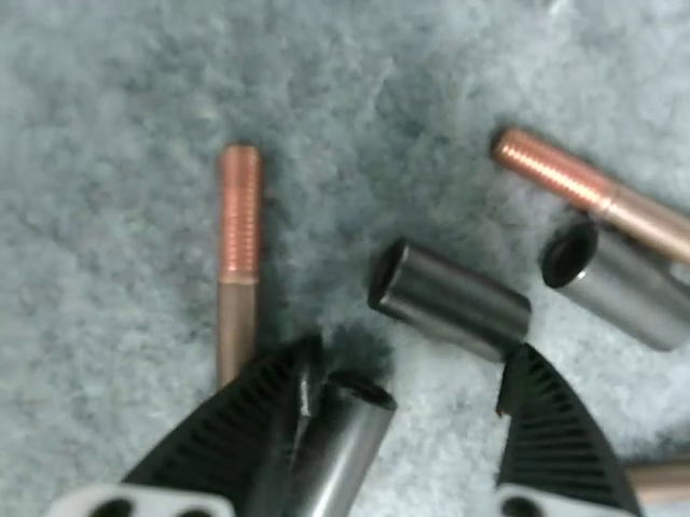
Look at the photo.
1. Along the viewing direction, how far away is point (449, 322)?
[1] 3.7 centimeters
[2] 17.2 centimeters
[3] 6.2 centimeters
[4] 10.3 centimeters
[4] 10.3 centimeters
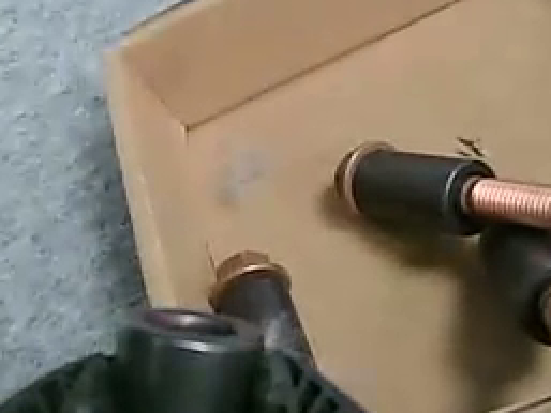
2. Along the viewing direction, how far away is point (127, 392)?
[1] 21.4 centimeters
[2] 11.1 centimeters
[2] 11.1 centimeters
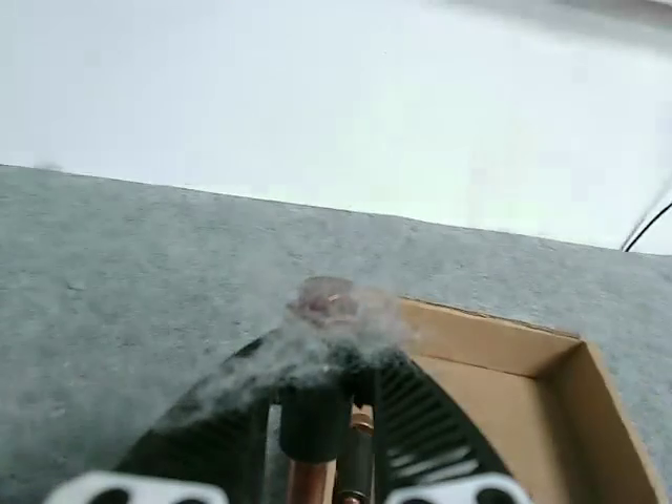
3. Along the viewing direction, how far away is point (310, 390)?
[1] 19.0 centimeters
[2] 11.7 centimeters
[2] 11.7 centimeters
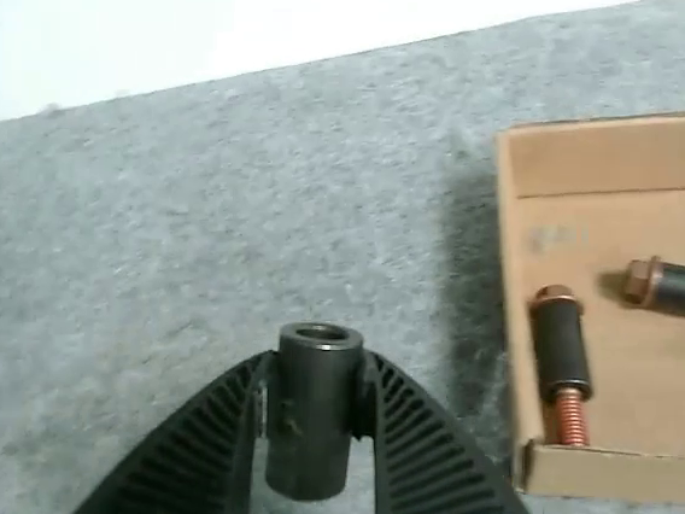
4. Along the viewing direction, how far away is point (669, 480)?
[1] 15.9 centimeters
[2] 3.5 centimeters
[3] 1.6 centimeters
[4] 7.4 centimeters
[1] 15.9 centimeters
